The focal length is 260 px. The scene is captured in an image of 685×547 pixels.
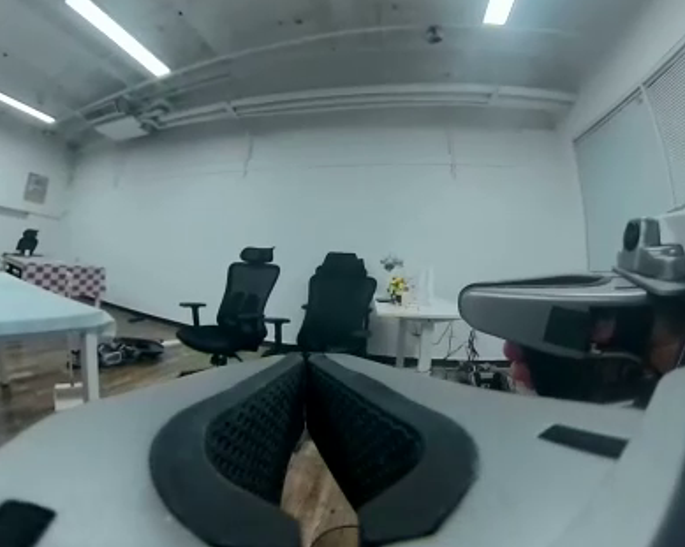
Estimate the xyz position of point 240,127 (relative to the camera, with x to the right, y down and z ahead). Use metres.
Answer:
(-1.340, -1.933, 3.004)

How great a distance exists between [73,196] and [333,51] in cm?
528.5

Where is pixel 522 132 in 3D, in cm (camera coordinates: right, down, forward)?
(214.4, -152.3, 256.3)

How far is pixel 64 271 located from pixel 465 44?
16.389ft

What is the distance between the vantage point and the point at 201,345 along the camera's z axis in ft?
5.169

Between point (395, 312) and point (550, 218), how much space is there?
2343 mm

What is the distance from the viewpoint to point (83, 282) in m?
2.137

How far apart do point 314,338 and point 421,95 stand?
7.950ft

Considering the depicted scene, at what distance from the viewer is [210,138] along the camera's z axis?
305.6cm

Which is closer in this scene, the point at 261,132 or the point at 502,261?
the point at 502,261

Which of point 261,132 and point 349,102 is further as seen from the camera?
point 261,132

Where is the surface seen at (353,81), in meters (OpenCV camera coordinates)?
(0.194, -2.318, 2.727)

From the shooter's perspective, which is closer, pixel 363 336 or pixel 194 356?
pixel 363 336

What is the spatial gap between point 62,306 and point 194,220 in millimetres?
2641

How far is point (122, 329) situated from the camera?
2.507m

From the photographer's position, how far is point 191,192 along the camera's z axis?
3073mm

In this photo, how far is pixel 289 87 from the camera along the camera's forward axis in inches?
109.48

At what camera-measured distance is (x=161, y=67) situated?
1684 mm

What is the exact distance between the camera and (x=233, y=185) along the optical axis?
118.16 inches

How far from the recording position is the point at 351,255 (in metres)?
2.643

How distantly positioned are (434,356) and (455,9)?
3.652 metres
